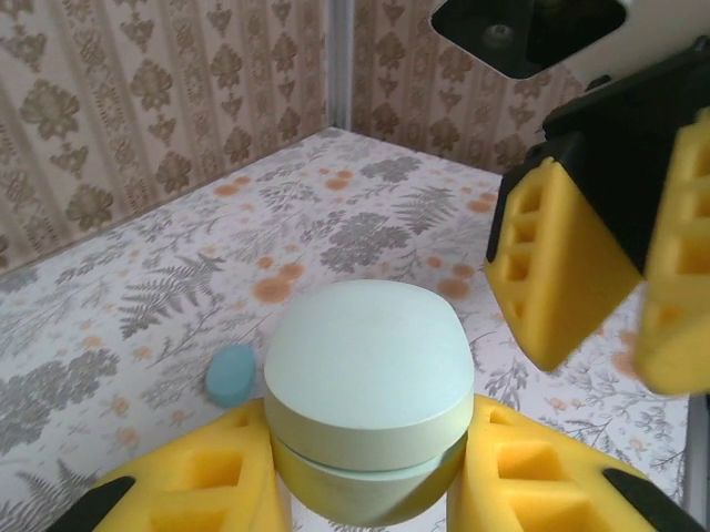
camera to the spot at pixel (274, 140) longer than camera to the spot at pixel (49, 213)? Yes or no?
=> Yes.
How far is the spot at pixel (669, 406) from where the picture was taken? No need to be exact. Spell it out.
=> Forty-one centimetres.
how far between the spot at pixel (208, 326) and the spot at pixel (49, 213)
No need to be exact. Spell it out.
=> Thirty centimetres.
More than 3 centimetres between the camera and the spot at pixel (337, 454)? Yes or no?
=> Yes.
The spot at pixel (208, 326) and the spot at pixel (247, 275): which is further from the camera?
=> The spot at pixel (247, 275).
